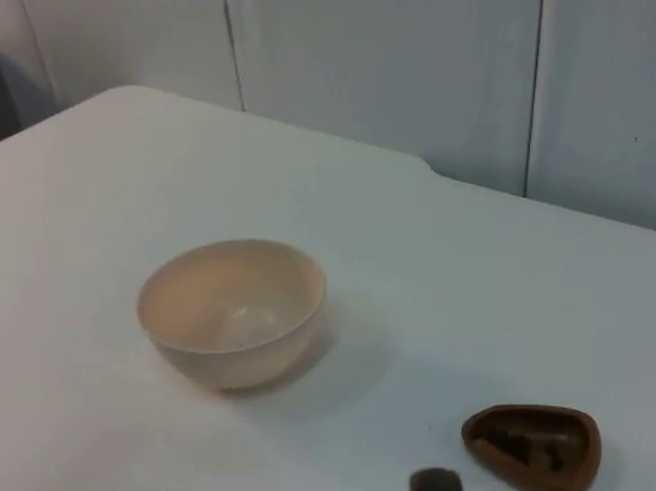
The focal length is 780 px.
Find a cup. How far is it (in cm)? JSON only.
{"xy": [533, 450], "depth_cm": 54.2}
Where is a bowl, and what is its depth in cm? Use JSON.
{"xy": [233, 310], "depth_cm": 66.9}
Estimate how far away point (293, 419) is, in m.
0.585
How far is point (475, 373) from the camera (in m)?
0.620
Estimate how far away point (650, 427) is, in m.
0.572
